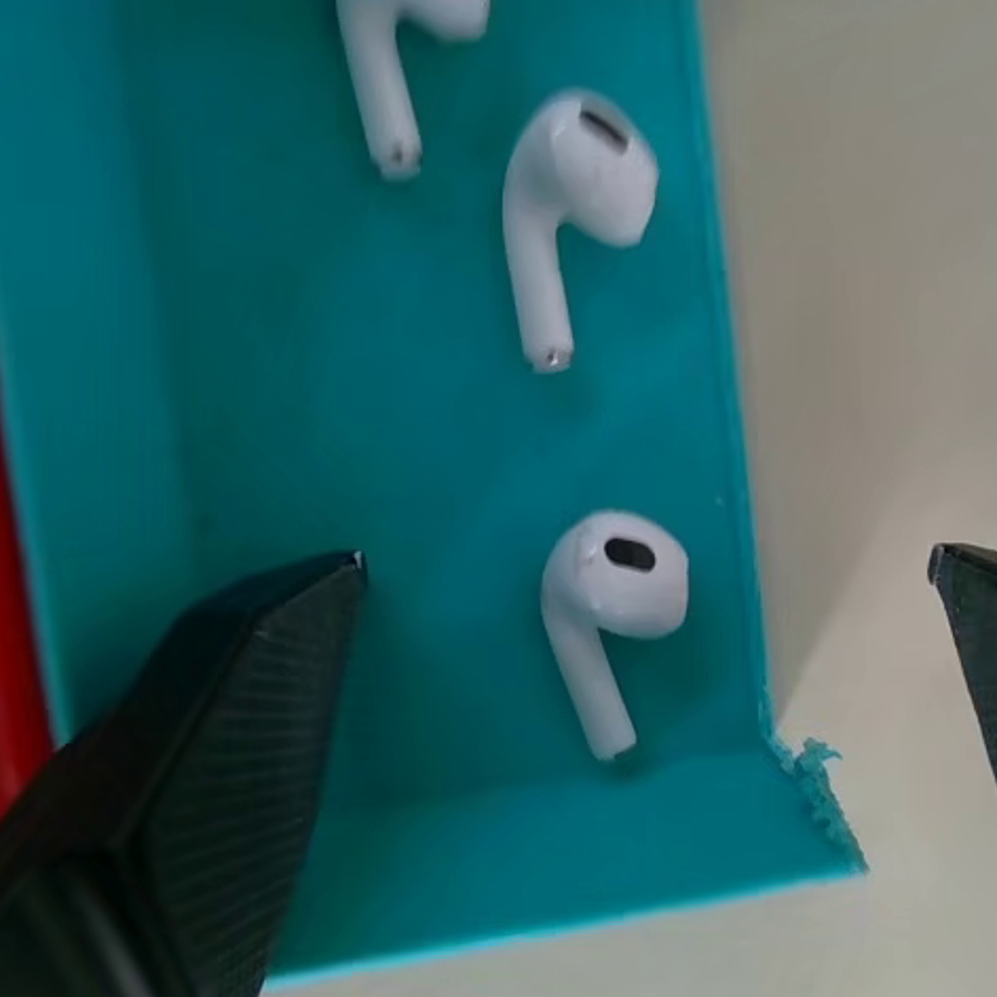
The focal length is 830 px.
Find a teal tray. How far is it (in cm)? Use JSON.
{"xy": [170, 243], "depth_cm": 10.1}
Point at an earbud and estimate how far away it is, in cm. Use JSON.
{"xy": [615, 575], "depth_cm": 10.3}
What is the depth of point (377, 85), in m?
0.10
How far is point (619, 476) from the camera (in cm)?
11.5
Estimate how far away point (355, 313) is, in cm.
10.8
